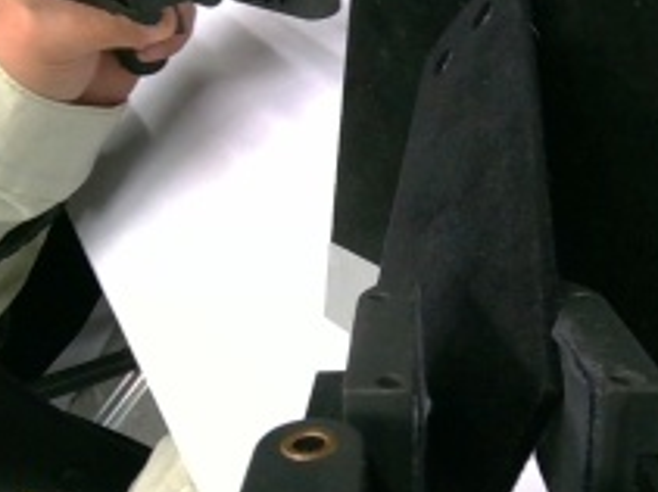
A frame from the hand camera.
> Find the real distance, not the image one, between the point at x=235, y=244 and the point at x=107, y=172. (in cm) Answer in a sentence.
The point at x=235, y=244 and the point at x=107, y=172 sit about 13.7 cm from each other.
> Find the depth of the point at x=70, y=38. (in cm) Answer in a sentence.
Looking through the camera, the point at x=70, y=38 is about 27.7 cm away.
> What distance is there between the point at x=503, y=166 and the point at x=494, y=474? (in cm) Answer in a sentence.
The distance separating the point at x=503, y=166 and the point at x=494, y=474 is roughly 4.6 cm.
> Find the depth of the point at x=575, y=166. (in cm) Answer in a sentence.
The point at x=575, y=166 appears at a camera distance of 14.0 cm.
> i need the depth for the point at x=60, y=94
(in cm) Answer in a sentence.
In this image, the depth of the point at x=60, y=94 is roughly 30.4 cm.
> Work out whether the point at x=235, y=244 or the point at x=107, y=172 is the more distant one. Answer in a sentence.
Of the two, the point at x=235, y=244 and the point at x=107, y=172, the farther is the point at x=107, y=172.
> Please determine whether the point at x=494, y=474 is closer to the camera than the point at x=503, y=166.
yes
